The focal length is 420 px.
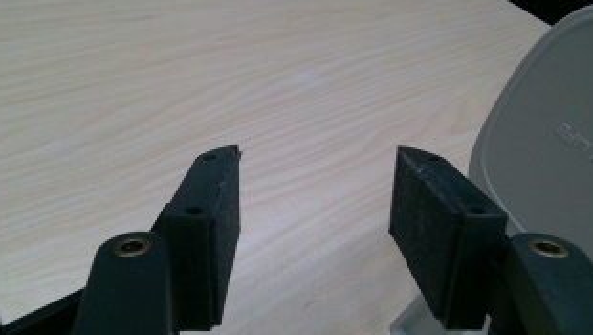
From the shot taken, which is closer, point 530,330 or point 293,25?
point 530,330

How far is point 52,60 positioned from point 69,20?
0.204 feet

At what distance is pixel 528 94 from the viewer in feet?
0.427

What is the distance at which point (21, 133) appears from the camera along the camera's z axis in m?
0.272

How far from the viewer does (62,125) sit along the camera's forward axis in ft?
0.925

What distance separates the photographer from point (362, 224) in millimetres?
266

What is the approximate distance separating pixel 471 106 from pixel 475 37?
0.463 ft

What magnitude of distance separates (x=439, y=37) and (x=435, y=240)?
423mm

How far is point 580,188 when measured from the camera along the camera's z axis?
0.404 feet

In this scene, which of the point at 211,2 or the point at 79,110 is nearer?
the point at 79,110

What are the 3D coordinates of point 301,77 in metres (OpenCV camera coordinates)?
(0.004, -0.078, 0.365)

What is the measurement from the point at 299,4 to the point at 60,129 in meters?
0.286

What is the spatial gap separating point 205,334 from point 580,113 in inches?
7.10

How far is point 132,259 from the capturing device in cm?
6.9

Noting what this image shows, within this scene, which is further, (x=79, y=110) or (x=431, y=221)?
(x=79, y=110)

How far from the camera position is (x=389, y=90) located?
0.374 m

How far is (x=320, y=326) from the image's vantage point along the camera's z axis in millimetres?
215

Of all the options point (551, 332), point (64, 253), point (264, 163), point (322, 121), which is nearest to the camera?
point (551, 332)

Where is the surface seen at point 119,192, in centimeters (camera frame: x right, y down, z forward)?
(-10.9, 1.5, 25.2)

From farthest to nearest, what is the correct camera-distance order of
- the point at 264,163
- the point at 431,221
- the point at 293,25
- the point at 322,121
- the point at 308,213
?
the point at 293,25
the point at 322,121
the point at 264,163
the point at 308,213
the point at 431,221

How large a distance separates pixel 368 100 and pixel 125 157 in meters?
0.202

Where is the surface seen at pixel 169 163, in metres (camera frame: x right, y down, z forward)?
(-0.084, -0.002, 0.274)

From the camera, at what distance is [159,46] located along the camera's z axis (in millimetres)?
363
